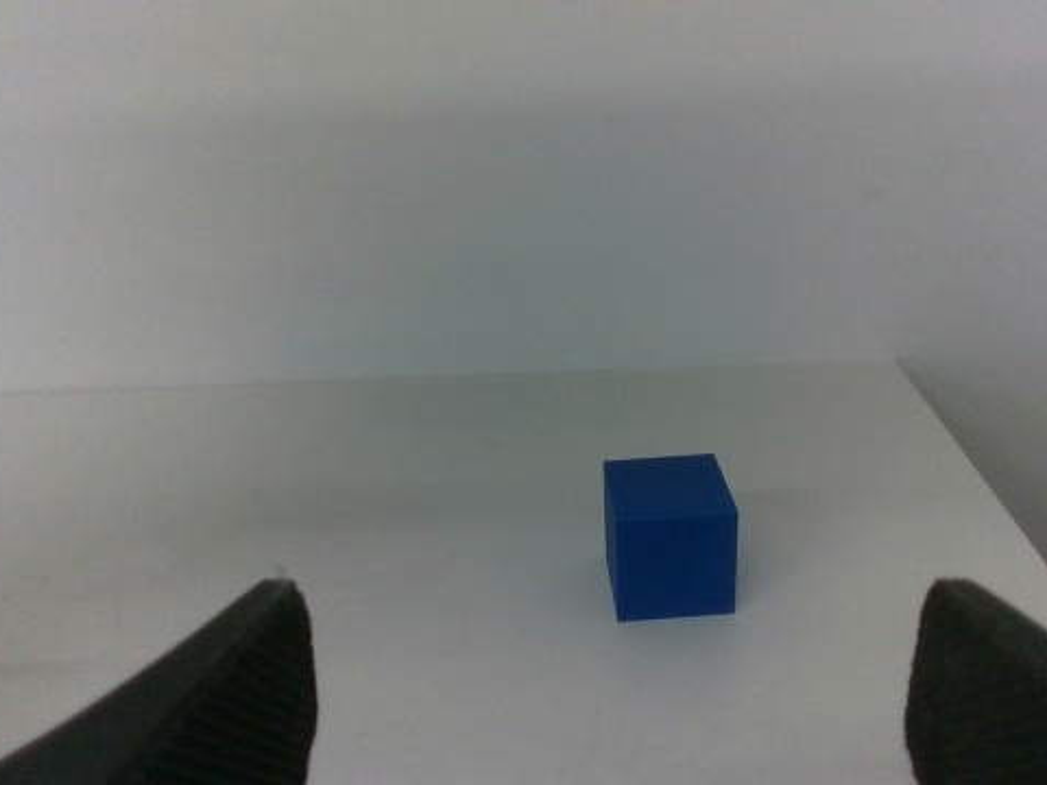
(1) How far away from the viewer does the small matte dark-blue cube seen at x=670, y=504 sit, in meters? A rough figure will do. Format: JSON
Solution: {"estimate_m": 0.40}
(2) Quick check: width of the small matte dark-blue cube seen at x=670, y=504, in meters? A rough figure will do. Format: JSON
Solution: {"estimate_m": 0.05}
